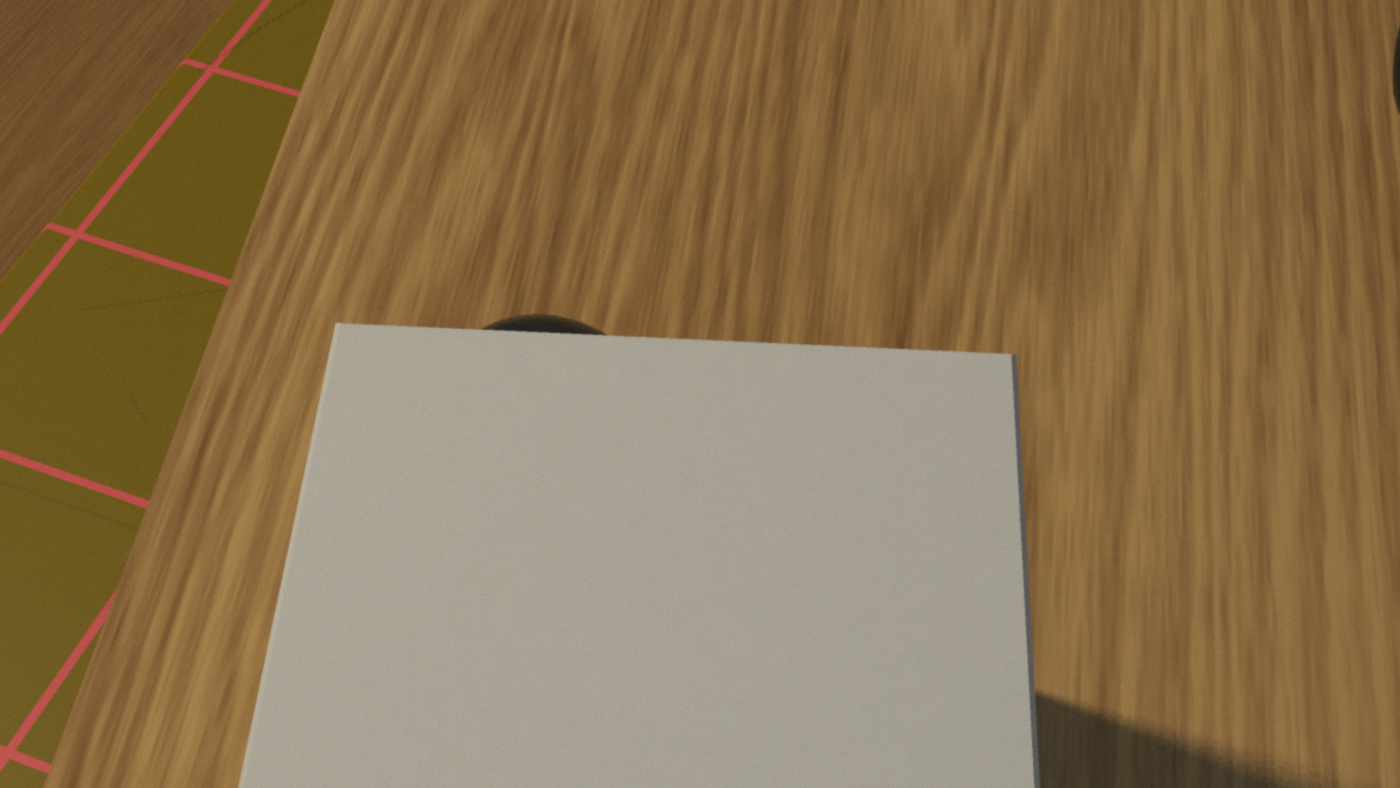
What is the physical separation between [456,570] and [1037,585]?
128mm

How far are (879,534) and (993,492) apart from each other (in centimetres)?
1.6

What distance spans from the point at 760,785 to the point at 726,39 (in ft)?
0.766

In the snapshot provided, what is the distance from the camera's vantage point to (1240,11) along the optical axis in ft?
1.532

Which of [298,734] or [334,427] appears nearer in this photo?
[298,734]

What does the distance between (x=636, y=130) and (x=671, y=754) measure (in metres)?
0.204

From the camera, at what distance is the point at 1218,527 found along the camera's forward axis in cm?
38.0

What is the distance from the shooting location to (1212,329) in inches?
16.10

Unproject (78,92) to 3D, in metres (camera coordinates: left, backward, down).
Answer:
(0.451, -1.620, -0.219)

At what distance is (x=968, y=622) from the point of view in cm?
27.3

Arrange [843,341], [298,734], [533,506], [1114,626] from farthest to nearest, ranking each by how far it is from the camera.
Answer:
1. [843,341]
2. [1114,626]
3. [533,506]
4. [298,734]

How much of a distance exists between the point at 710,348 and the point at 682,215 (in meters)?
0.128

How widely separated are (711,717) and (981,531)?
44 millimetres

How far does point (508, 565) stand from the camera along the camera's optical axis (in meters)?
0.278

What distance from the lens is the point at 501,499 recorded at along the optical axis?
284 millimetres

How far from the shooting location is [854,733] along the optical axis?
263 millimetres

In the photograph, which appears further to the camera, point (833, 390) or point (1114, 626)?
point (1114, 626)

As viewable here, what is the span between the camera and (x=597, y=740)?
10.30 inches

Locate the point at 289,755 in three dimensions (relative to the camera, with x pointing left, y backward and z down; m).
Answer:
(0.048, -0.260, 0.042)

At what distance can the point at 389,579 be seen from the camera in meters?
0.276

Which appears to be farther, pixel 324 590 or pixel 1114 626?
pixel 1114 626

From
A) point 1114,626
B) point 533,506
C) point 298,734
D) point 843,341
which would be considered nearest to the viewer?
point 298,734

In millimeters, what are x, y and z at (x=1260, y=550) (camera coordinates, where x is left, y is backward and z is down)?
(-95, -377, 26)
